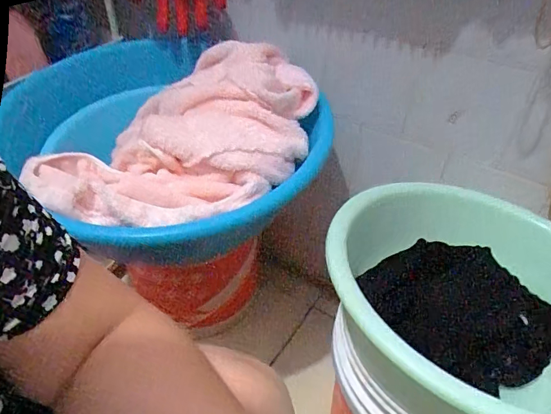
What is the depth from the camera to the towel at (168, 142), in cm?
56.3
